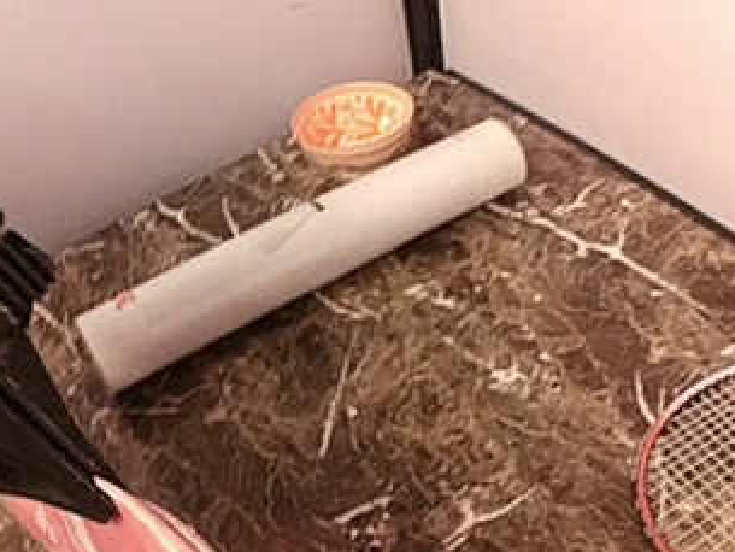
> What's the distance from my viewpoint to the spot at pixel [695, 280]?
Its depth is about 62.6 cm.
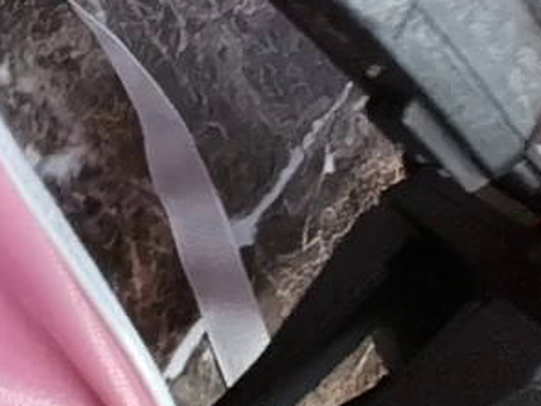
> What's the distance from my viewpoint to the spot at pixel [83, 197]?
Its depth is about 17.5 cm.
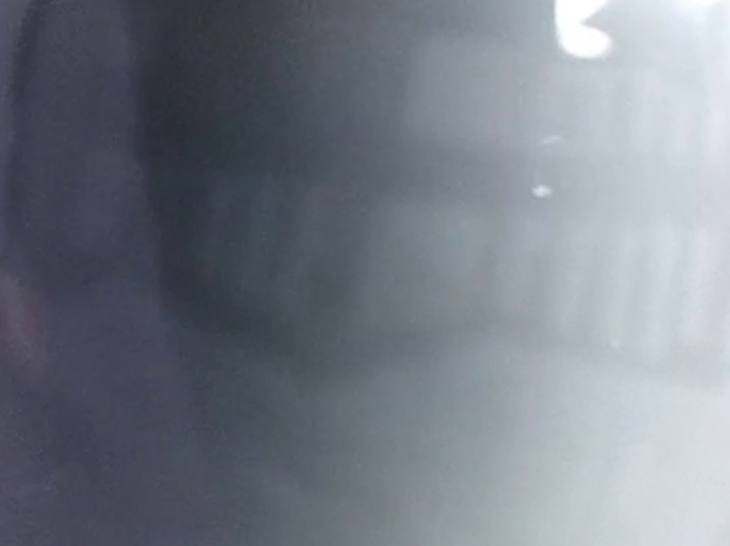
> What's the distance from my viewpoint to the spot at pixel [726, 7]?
Its depth is about 6.5 cm.
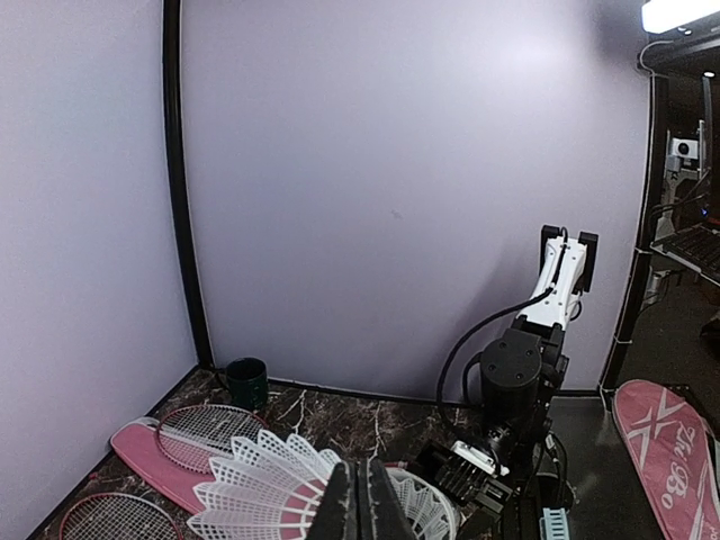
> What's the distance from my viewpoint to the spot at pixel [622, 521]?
Its depth is about 43.0 cm.
